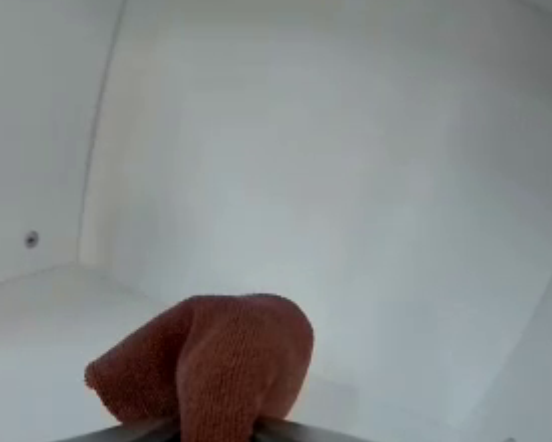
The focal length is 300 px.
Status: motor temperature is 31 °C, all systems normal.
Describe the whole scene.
A rust-red, ribbed cloth sticks up at the bottom of the view, between the dark tips of the gripper. Around it are plain white panels that look like the inside of an empty cabinet or shelf. A small round metal fitting, like a screw, is set in the left panel.
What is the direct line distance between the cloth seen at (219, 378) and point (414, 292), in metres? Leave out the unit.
0.160
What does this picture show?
It shows a gripper with a rust-red cloth in front of the plain white interior of what looks like a cabinet or shelf.
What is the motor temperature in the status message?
31 °C
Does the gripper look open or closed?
Closed around the cloth
